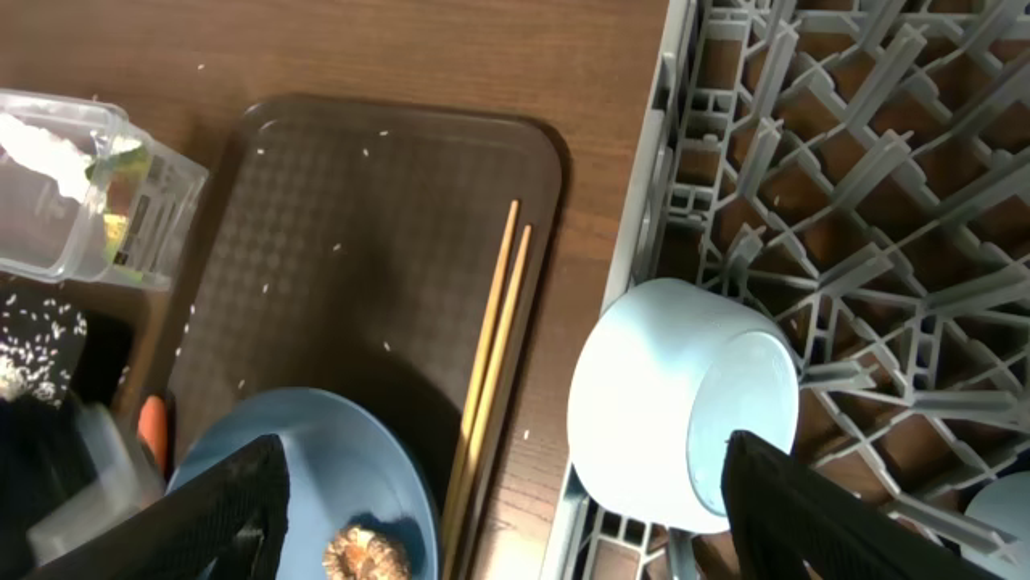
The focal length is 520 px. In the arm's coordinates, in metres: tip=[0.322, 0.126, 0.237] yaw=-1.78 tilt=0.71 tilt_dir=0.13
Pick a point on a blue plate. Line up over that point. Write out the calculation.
Blue plate: pixel (356, 480)
Spot straight below the gripper: (597, 443)
Offset right in the picture ~ -0.177 m
Offset up in the picture ~ -0.034 m
Picture right, in the arm's axes = (cos(yaw), sin(yaw)) = (cos(-1.78), sin(-1.78)) = (-0.208, -0.978)
Picture up, in the arm's axes = (-sin(yaw), cos(yaw)) = (0.978, -0.208)
Move = offset right * picture right + offset up * picture up = -0.177 * (-0.208, -0.978) + (-0.034) * (0.978, -0.208) = (0.004, 0.180) m
New position = tip + move = (0.322, 0.126) + (0.004, 0.180) = (0.326, 0.306) m
Length of the move = sqrt(0.004**2 + 0.180**2) = 0.180 m
Already lined up (within 0.02 m)? 0.180 >= 0.02, so no
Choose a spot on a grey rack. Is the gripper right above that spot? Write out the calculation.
Grey rack: pixel (692, 120)
Spot straight below the gripper: (597, 443)
Offset right in the picture ~ 0.056 m
Offset up in the picture ~ 0.198 m
Picture right, in the arm's axes = (cos(yaw), sin(yaw)) = (cos(-1.78), sin(-1.78)) = (-0.208, -0.978)
Picture up, in the arm's axes = (-sin(yaw), cos(yaw)) = (0.978, -0.208)
Move = offset right * picture right + offset up * picture up = 0.056 * (-0.208, -0.978) + 0.198 * (0.978, -0.208) = (0.182, -0.096) m
New position = tip + move = (0.322, 0.126) + (0.182, -0.096) = (0.504, 0.030) m
Length of the move = sqrt(0.182**2 + (-0.096)**2) = 0.206 m
Lined up (within 0.02 m)? 0.206 >= 0.02, so no
